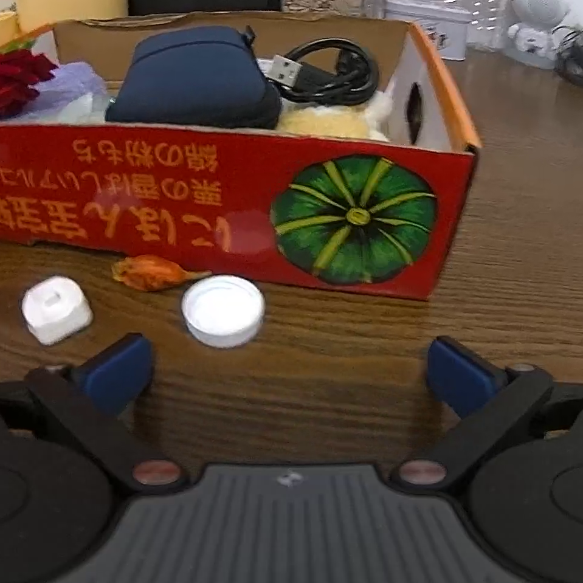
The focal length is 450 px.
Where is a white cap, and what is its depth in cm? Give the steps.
Position in the image: (221, 308)
Edges: (182, 311), (263, 311)
Size in the image = 263 - 182 = 81 px
Real size ≈ 3.0 cm
Distance from the camera = focal length × real size / size in the image = 450 × 3.0 / 81 = 16.7 cm
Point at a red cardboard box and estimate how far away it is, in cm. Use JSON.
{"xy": [312, 212], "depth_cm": 16.1}
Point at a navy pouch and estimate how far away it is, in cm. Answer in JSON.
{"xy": [197, 75], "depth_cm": 17.8}
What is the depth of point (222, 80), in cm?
17.5
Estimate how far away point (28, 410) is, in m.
0.07
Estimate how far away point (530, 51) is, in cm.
53.9
